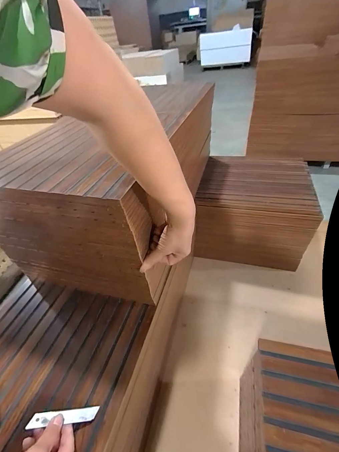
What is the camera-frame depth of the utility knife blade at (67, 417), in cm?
35.2
